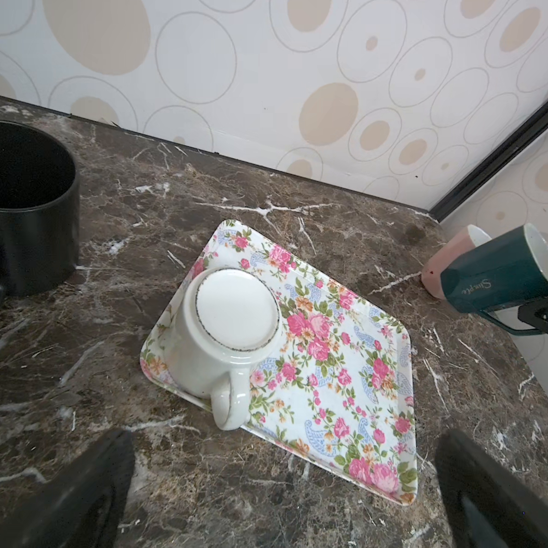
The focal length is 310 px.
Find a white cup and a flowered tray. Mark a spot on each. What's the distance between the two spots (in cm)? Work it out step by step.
White cup: at (224, 333), depth ≈ 22.4 cm
Flowered tray: at (332, 389), depth ≈ 34.0 cm
Offset in the image plane ≈ 12.4 cm
Depth offset = 34.0 − 22.4 = 11.6 cm
Straight-line distance = √(offset in the image plane² + depth offset²) = √(12.4² + 11.6²) = 17.0 cm
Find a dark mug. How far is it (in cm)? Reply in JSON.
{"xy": [0, 170], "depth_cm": 23.6}
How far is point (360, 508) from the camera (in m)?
0.288
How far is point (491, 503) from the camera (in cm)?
7.1
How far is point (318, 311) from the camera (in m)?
0.393
